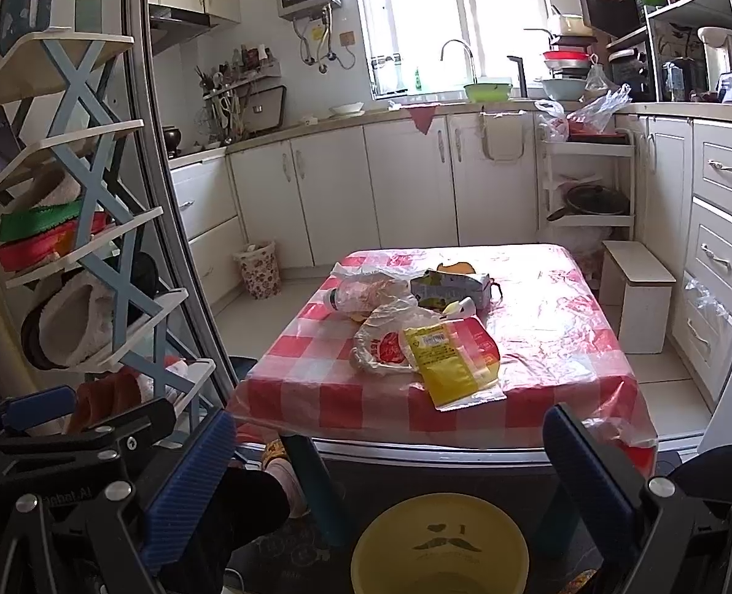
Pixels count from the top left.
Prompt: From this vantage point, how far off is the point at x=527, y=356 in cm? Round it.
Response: ~44 centimeters

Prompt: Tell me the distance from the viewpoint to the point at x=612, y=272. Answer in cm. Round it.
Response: ~112 centimeters

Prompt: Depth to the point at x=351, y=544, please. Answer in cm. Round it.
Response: ~66 centimeters

